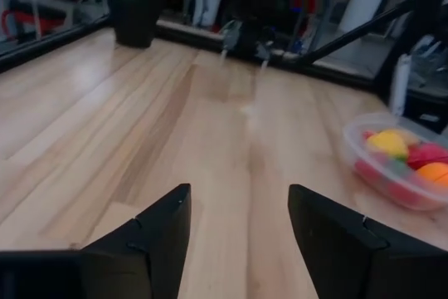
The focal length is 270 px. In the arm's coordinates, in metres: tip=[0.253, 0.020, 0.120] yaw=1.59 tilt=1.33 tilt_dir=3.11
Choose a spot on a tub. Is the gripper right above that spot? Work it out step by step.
Tub: pixel (355, 154)
Where the gripper would land: below the picture
Error right in the picture ~ 0.220 m
Error up in the picture ~ 0.248 m
Picture right, in the arm's axes = (cos(yaw), sin(yaw)) = (cos(1.59), sin(1.59)) = (-0.019, 1.000)
Picture up, in the arm's axes = (-sin(yaw), cos(yaw)) = (-1.000, -0.019)
Move = error right * picture right + error up * picture up = 0.220 * (-0.019, 1.000) + 0.248 * (-1.000, -0.019) = (-0.252, 0.215) m
New position = tip + move = (0.253, 0.020) + (-0.252, 0.215) = (0.001, 0.235) m
Distance to move = sqrt((-0.252)**2 + 0.215**2) = 0.331 m
Lined up (within 0.02 m)? 0.331 >= 0.02, so no
